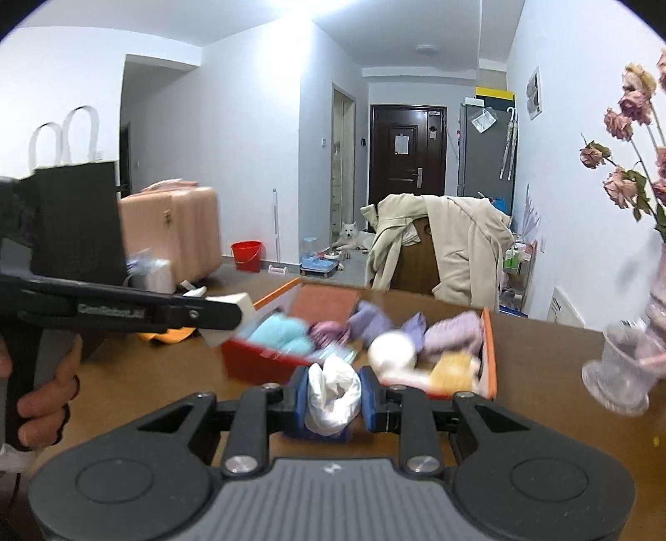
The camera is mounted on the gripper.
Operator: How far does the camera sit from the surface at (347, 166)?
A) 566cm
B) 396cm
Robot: B)
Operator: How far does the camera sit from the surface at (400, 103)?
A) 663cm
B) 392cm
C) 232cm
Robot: B)
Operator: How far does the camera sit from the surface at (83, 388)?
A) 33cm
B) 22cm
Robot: A)
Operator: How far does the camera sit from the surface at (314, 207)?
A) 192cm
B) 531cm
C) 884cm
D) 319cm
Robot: D)
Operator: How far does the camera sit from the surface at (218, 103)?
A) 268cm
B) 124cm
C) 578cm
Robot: A)
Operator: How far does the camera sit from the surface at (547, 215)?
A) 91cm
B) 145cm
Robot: B)
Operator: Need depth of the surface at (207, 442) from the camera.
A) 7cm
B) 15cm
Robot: A)
